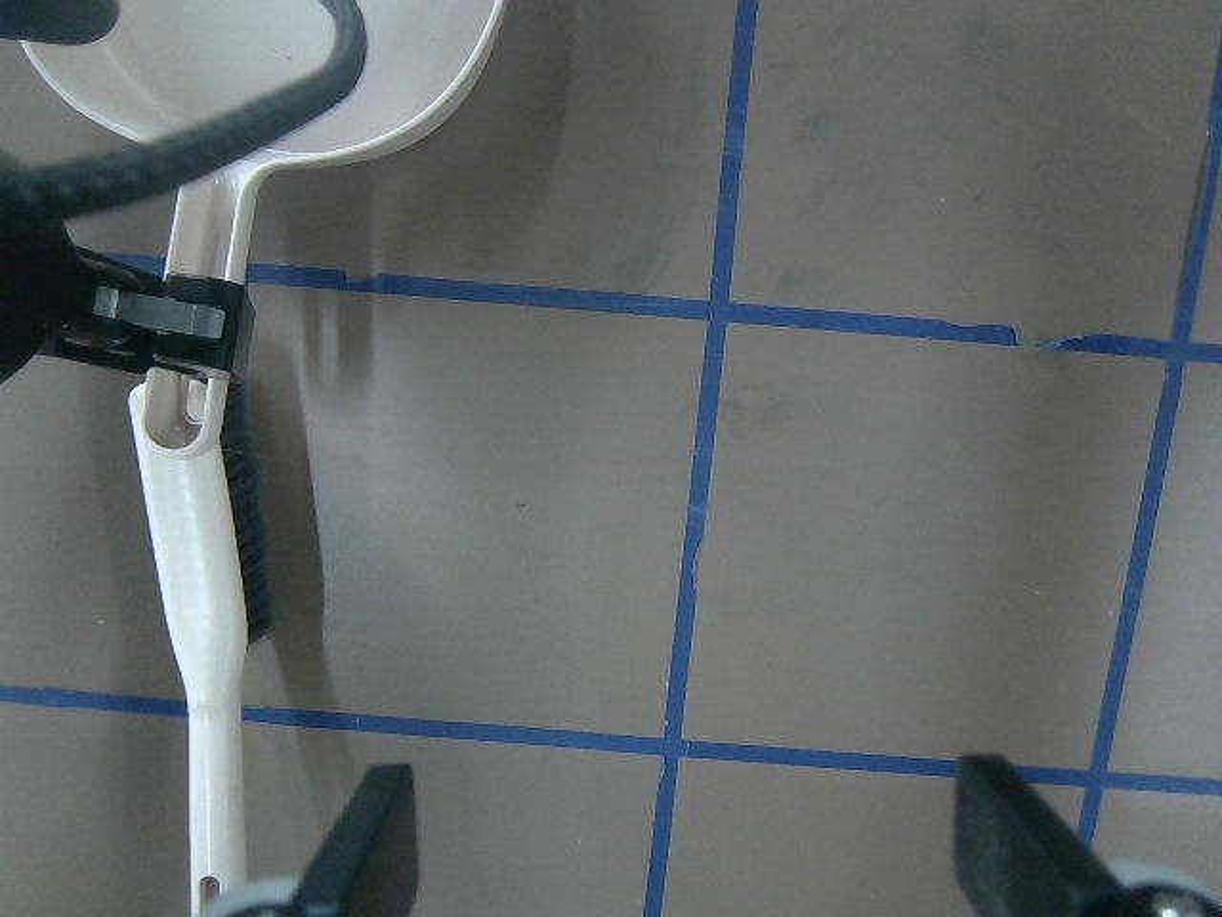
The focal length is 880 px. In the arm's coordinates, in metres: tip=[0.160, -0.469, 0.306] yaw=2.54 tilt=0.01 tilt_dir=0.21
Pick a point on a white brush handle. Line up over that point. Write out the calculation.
White brush handle: at (176, 409)
Spot straight below the gripper: (645, 509)
Gap right in the image: about -0.215 m
Gap up in the image: about 0.059 m
Image right, in the arm's axes = (cos(yaw), sin(yaw)) = (cos(2.54), sin(2.54)) = (-0.824, 0.566)
Image up, in the arm's axes = (-sin(yaw), cos(yaw)) = (-0.566, -0.824)
Move = gap right * image right + gap up * image up = -0.215 * (-0.824, 0.566) + 0.059 * (-0.566, -0.824) = (0.144, -0.170) m
New position = tip + move = (0.160, -0.469) + (0.144, -0.170) = (0.304, -0.639) m
Length of the move = sqrt(0.144^2 + (-0.170)^2) = 0.223 m
Lined up before moving (within 0.02 m)? 0.223 >= 0.02, so no
